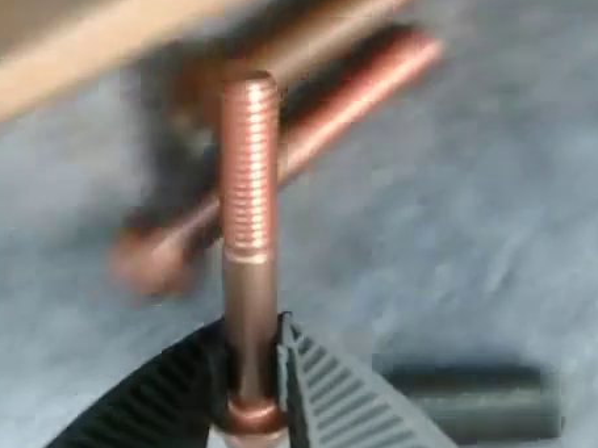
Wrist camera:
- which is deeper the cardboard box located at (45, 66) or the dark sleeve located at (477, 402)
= dark sleeve
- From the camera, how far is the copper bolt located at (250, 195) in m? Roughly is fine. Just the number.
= 0.10
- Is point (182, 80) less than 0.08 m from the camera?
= nope
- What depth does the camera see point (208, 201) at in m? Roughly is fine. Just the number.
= 0.12
